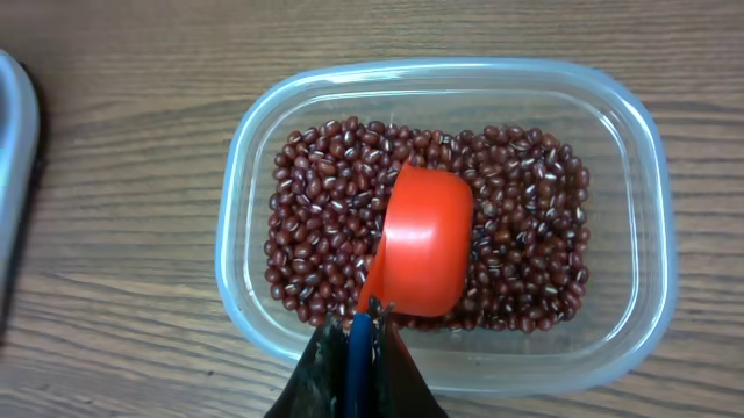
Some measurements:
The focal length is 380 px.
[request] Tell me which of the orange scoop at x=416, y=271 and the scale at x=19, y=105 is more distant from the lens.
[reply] That would be the scale.
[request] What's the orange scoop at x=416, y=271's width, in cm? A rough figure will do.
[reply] About 3 cm across.
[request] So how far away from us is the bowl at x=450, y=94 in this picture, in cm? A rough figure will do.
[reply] Somewhere near 15 cm.
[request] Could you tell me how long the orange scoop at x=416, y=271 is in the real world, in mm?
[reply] I'd say 56 mm.
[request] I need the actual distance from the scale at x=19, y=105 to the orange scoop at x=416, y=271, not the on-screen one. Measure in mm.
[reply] That's roughly 284 mm.
